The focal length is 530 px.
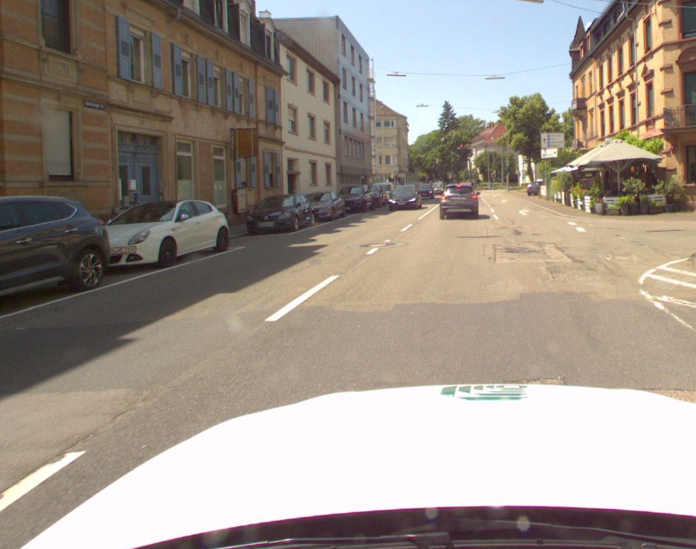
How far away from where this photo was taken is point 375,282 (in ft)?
28.4

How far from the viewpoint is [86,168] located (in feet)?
53.7

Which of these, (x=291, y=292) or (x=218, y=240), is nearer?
(x=291, y=292)

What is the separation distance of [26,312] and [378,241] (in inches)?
320

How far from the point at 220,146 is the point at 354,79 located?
1036 inches

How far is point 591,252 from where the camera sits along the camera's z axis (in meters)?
11.0

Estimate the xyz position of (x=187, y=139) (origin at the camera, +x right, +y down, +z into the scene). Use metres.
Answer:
(-5.76, -5.07, 21.36)

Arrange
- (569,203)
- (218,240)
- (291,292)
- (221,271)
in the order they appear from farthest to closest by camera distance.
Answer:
(569,203) → (218,240) → (221,271) → (291,292)

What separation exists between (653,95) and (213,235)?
21.6 m

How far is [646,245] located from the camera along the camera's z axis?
1196 centimetres

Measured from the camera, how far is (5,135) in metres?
13.8

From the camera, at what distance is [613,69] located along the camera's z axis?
101ft

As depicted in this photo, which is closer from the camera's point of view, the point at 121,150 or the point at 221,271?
the point at 221,271

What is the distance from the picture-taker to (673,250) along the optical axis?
36.0ft

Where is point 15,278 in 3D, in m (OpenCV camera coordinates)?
(-4.55, -0.06, 9.07)

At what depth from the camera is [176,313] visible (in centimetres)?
769

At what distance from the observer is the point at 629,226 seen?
667 inches

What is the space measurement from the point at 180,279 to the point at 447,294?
5459mm

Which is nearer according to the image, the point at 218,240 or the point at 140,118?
the point at 218,240

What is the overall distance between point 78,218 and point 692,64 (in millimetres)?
24050

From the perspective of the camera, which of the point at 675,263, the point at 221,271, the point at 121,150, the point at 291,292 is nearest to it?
the point at 291,292

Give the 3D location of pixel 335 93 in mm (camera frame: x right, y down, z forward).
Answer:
(-876, -13969, 41658)

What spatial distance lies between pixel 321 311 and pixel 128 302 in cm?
345
